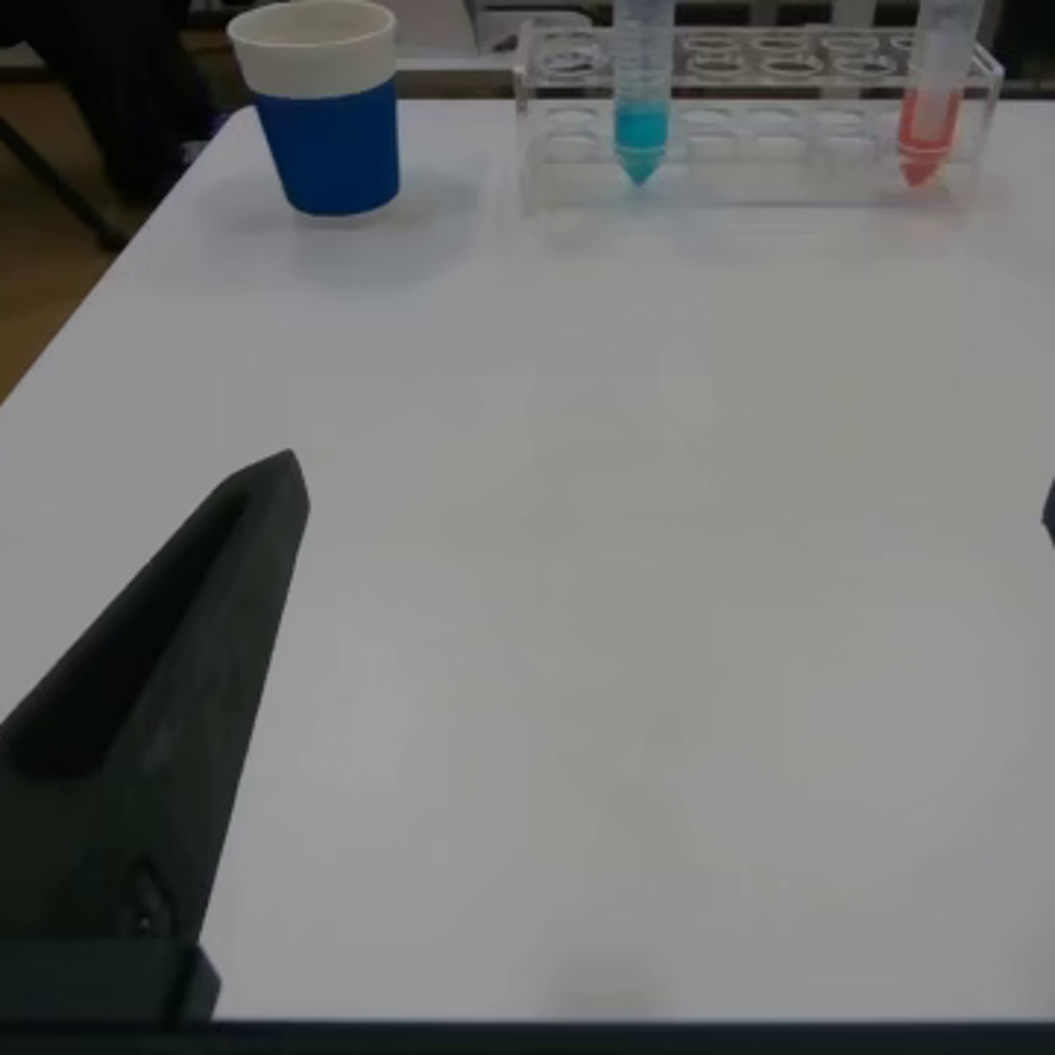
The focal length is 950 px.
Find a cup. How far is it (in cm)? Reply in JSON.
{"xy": [315, 45], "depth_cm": 41.5}
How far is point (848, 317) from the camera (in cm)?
42.5
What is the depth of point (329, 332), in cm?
41.4
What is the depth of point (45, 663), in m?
0.285
